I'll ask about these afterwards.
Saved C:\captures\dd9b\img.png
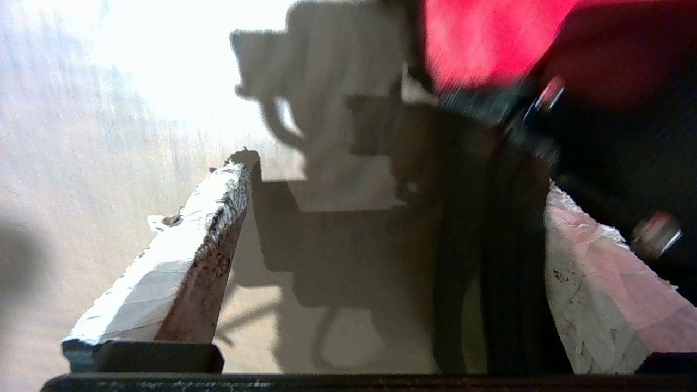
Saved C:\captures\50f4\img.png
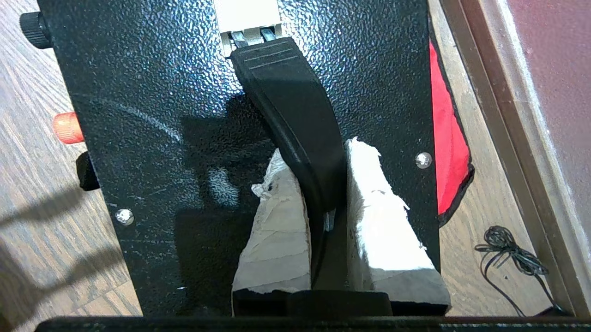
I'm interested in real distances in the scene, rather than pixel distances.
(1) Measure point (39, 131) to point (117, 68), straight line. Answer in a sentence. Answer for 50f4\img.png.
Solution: Point (39, 131) and point (117, 68) sit about 0.383 m from each other.
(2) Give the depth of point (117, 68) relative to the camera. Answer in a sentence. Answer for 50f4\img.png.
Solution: The z-distance from the camera to point (117, 68) is 0.109 m.
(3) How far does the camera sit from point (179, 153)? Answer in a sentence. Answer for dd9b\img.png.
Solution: The depth at point (179, 153) is 0.145 m.
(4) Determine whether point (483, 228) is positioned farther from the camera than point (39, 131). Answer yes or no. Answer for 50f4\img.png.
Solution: Yes.
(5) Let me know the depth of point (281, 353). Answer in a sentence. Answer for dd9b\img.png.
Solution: The camera is separated from point (281, 353) by 0.195 m.
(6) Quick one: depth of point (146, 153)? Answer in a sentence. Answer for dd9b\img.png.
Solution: Along the camera's viewing axis, point (146, 153) is 0.143 m out.
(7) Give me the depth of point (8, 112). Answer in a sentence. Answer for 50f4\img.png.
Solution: Looking through the camera, point (8, 112) is about 0.376 m away.
